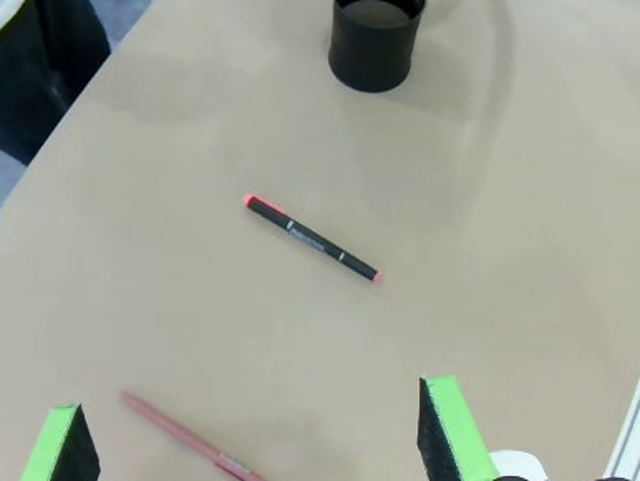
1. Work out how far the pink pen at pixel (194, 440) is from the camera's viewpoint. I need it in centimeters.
45.8 cm
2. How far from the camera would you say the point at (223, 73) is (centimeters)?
57.8 cm
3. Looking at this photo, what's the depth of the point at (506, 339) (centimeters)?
49.7 cm
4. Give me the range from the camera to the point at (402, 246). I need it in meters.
0.523 m
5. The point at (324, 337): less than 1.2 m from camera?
Yes
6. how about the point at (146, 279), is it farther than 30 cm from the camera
Yes
